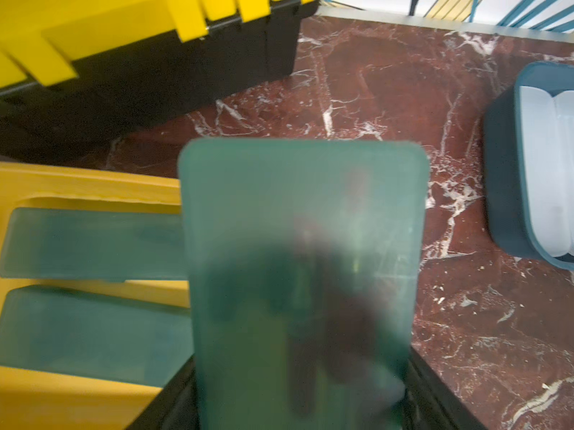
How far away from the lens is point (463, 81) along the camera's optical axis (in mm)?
359

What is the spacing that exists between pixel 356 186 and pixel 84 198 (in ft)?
1.059

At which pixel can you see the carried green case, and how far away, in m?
[303, 209], 0.066 m

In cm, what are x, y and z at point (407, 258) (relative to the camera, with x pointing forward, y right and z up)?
(6.9, 3.6, -1.2)

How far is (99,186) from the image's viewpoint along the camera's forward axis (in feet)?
0.821

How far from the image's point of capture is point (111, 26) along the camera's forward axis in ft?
0.578

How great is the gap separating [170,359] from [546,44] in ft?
2.339

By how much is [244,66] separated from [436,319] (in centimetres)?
38.2

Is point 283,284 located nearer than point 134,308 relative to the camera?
Yes

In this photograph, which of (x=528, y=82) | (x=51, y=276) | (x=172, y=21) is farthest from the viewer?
(x=528, y=82)

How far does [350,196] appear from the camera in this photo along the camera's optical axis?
0.065 meters

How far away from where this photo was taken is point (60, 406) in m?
0.269

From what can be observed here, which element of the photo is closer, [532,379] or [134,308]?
[134,308]

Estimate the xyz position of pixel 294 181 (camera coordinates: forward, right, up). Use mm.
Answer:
(64, 2, 8)

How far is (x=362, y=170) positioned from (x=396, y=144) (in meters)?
0.012

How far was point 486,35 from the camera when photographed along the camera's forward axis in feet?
1.228

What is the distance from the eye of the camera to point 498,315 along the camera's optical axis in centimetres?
31.2

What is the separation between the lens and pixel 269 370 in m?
0.073
